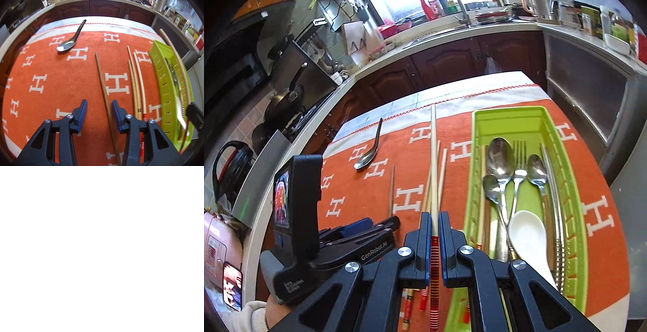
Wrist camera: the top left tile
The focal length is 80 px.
Guess how far the orange H-patterned cloth at pixel [53, 76] is from the lens. Roughly 145mm.
What's the z-distance of the darker brown chopstick at pixel [102, 82] from the camera? Its depth is about 142mm.
distance from the orange H-patterned cloth at pixel [53, 76] to the darker brown chopstick at pixel [102, 82]? 102mm or so.
What's the z-distance of pixel [107, 78] from the camera? Pixel [107, 78] sits about 149mm away.
Depth to pixel [126, 99], please. I'd say 133mm.
What's the as-the-crow-flies distance from pixel [126, 99] to pixel [42, 64]? roughly 209mm
